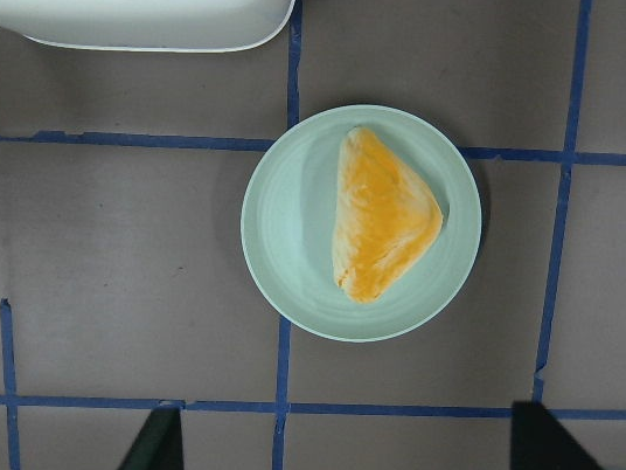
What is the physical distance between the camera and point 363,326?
0.479 meters

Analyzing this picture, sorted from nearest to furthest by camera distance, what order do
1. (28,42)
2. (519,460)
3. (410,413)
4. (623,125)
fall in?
(519,460)
(28,42)
(623,125)
(410,413)

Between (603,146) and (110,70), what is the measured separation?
1.380 ft

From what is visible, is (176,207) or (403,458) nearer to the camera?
(176,207)

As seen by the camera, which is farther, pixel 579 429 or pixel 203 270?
pixel 579 429

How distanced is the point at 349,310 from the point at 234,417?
0.149 metres

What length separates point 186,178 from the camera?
0.459m

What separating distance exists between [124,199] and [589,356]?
442 mm

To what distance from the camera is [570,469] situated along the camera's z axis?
0.116 metres

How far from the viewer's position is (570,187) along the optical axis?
475 millimetres

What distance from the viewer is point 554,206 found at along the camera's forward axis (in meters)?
0.478

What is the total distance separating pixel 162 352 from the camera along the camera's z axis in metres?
0.489

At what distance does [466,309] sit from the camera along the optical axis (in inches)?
19.43

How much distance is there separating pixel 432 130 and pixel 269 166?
13.4cm

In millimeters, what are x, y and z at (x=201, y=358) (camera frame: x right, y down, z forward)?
(-101, 111, 492)

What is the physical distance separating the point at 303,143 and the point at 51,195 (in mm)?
218

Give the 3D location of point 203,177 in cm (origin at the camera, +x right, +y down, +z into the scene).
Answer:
(-9.3, -4.9, 46.0)

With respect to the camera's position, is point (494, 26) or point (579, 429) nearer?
point (494, 26)

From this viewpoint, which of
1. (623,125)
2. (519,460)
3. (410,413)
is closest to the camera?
(519,460)

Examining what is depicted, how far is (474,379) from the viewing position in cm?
50.8

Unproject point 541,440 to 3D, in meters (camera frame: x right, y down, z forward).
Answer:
(0.054, 0.048, 0.130)

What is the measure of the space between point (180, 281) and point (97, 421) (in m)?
0.156

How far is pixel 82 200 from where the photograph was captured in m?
0.459
